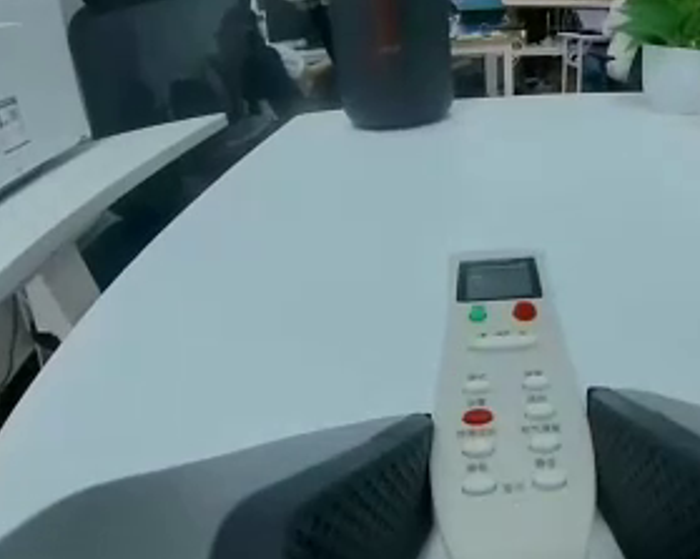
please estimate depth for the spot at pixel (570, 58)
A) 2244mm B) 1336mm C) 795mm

A) 2244mm

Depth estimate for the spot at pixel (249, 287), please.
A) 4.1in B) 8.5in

B) 8.5in

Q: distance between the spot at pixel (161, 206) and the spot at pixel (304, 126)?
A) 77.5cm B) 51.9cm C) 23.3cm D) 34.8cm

C) 23.3cm

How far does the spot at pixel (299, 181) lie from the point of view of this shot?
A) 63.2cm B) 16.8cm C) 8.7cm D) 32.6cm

D) 32.6cm

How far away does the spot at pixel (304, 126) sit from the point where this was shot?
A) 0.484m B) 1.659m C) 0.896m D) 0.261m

A) 0.484m

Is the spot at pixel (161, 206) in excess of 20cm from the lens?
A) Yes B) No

A) Yes

